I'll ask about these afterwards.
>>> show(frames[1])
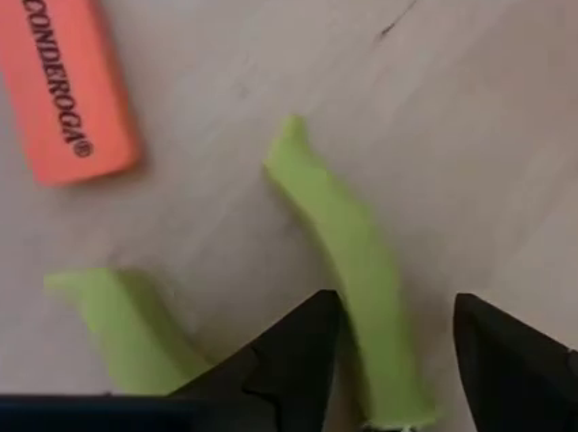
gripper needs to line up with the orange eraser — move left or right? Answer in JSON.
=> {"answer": "left"}
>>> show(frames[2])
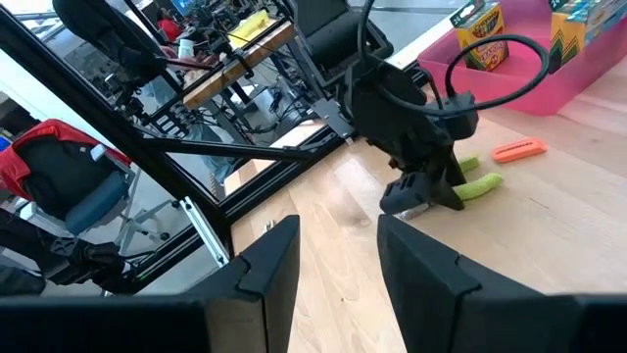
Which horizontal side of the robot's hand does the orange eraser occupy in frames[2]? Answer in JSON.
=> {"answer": "right"}
